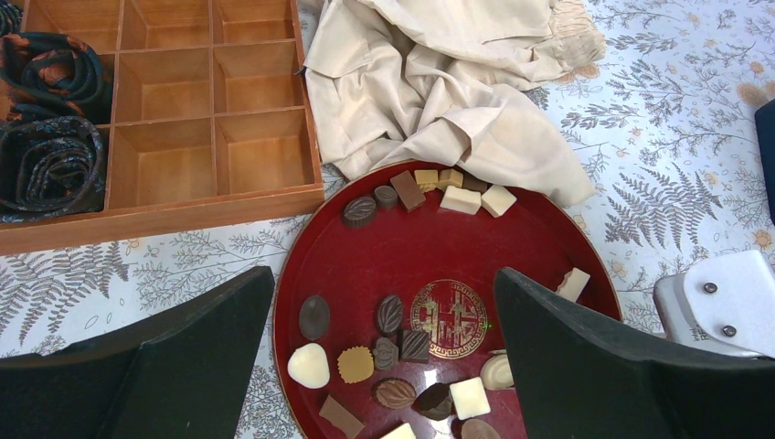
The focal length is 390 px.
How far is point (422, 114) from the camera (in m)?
0.382
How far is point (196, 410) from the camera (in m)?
0.091
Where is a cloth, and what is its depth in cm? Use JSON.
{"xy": [52, 150], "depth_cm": 32.9}
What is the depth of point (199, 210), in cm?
32.6
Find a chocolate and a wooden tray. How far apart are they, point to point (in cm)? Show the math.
Chocolate: pixel (313, 315), depth ≈ 32.1 cm
Wooden tray: pixel (437, 247), depth ≈ 37.3 cm
Offset across the image ≈ 11.9 cm
Depth offset = 37.3 - 32.1 = 5.2 cm
Total distance = √(offset across the image² + depth offset²) = √(11.9² + 5.2²) = 13.0 cm
